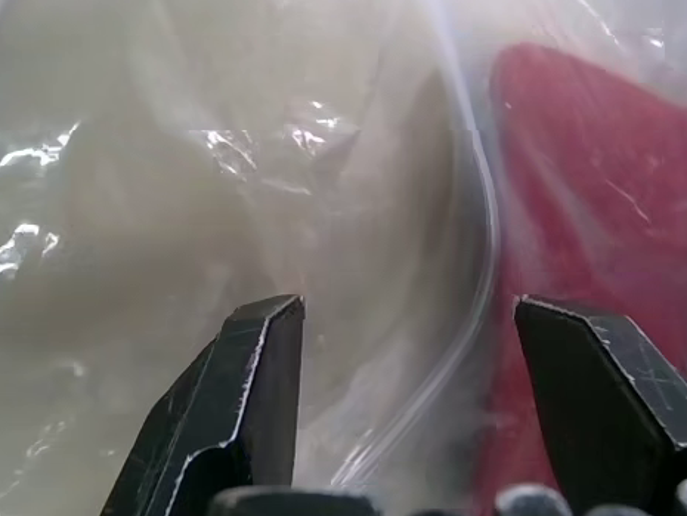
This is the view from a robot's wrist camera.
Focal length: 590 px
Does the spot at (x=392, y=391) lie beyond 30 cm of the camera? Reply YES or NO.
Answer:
NO
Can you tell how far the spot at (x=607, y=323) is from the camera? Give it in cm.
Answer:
7.8
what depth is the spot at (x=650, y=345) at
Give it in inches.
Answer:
2.9
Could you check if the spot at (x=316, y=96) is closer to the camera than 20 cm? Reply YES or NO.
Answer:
YES
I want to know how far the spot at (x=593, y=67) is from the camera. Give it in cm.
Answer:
14.8
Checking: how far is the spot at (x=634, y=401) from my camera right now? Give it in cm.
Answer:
6.4
